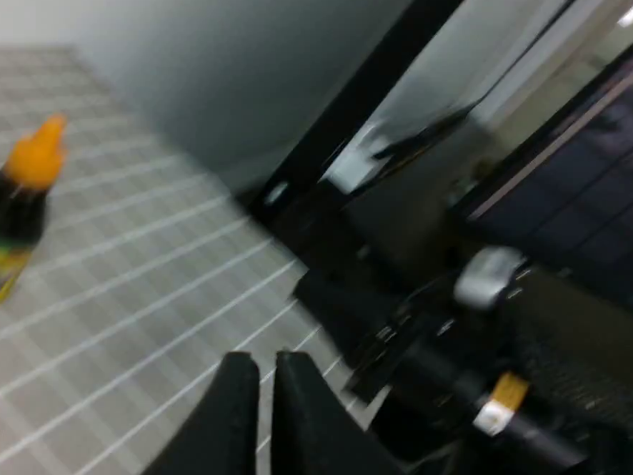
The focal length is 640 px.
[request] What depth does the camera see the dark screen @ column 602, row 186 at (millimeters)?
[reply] 1092 millimeters.
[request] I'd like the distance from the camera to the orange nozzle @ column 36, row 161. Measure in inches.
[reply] 16.8 inches.
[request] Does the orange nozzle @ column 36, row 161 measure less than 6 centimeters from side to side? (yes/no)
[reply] Yes.
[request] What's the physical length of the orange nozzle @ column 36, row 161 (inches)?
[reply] 2.2 inches.
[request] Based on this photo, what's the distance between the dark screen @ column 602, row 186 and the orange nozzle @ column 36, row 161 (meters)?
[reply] 0.987 meters.
